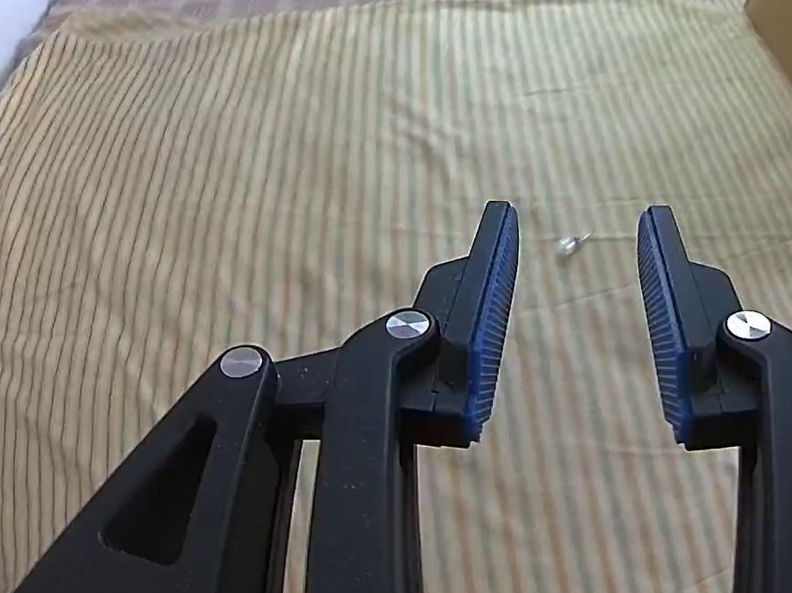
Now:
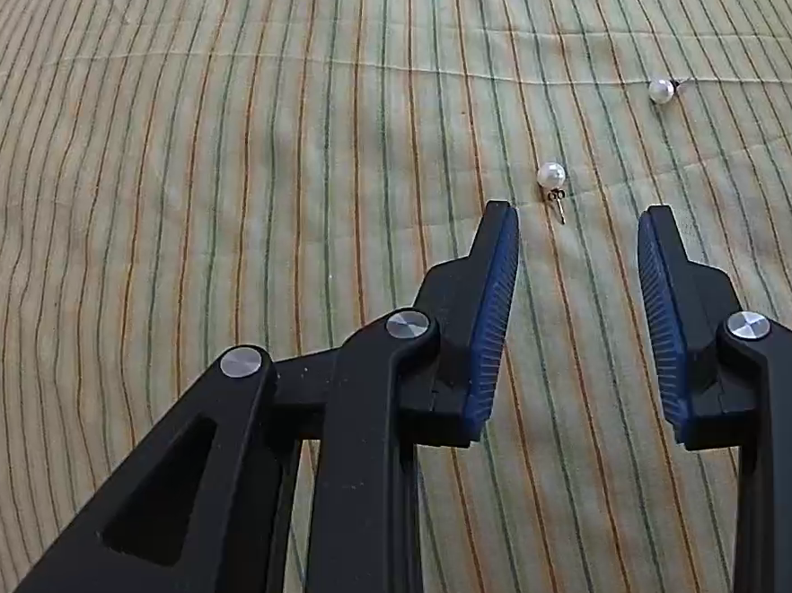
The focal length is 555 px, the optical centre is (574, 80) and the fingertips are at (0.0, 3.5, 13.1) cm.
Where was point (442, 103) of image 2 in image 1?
[414, 252]
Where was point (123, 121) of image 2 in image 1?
[199, 248]
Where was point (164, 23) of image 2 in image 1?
[224, 180]
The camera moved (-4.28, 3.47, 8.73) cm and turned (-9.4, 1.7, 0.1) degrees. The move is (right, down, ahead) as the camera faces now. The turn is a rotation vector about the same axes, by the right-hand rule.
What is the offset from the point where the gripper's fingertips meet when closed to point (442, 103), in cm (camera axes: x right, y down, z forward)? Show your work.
Match in image 1: (414, 252)
Lens distortion: too large to triangulate
Depth by eye ≈ 17.6 cm
Right of the camera = (x - centre x) · depth / focal length = (442 - 574) · 17.6 / 555 = -4.2 cm
Down from the camera = (y - centre y) · depth / focal length = (103 - 80) · 17.6 / 555 = 0.7 cm
Offset = (right, down, depth) - fingertips = (-4.2, 0.7, 17.6) - (0.0, 3.5, 13.1) = (-4.2, -2.8, 4.5) cm
Would the fingertips close on that exact spot? no
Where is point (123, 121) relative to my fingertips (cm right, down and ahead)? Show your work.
Match in image 1: (199, 248)
Lens distortion: large, but it has little effect on this depth
Corrected for the turn = (199, 248) rotated by (9.4, -1.7, -0.1) degrees = (189, 156)
Parallax in x = 189 - 123 = 66 px
Pixels from centre = 189 - 574 = -385 px
Depth = (focal length · move right - pixels from centre · move ahead) / parallax = (555 · (-4.28) - (-385) · 8.73) / 66 = (-2375.4 - (-3361.05)) / 66 = 985.65 / 66 = 14.9 cm
Right of the camera ≈ -16.1 cm
Down from the camera ≈ 1.5 cm
Offset = (right, down, depth) - fingertips = (-16.1, 1.5, 14.9) - (0.0, 3.5, 13.1) = (-16.1, -2.0, 1.8) cm
Would the fingertips close on that exact spot? no
